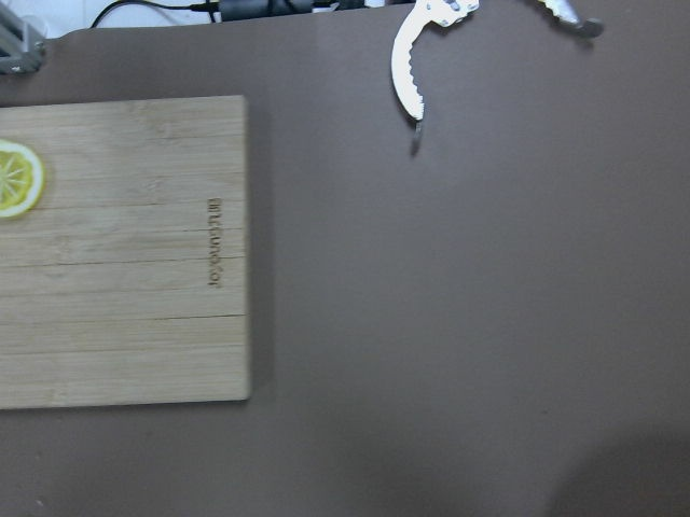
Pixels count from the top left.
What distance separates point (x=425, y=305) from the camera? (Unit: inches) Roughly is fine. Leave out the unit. 16
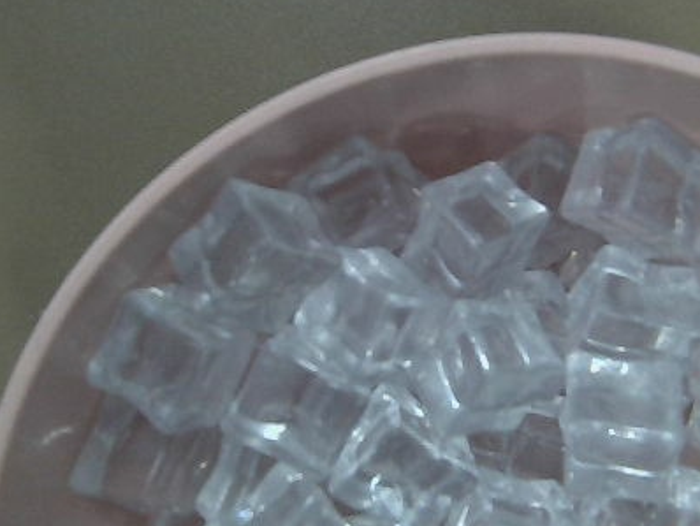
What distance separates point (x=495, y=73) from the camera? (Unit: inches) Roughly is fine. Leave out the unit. 7
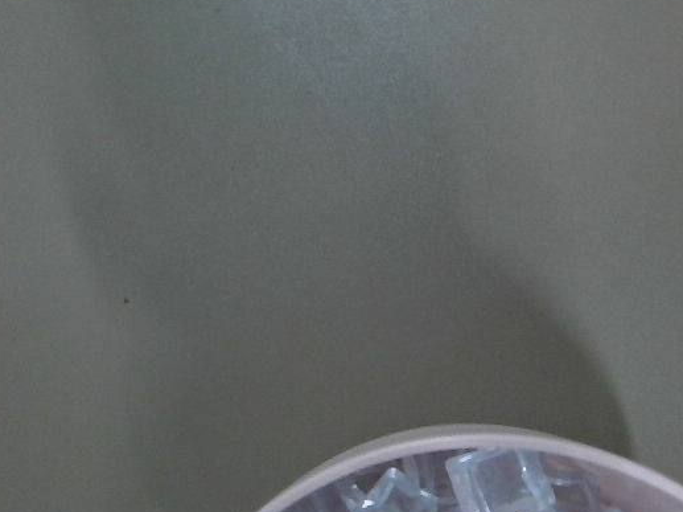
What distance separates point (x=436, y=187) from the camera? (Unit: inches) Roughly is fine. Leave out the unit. 10
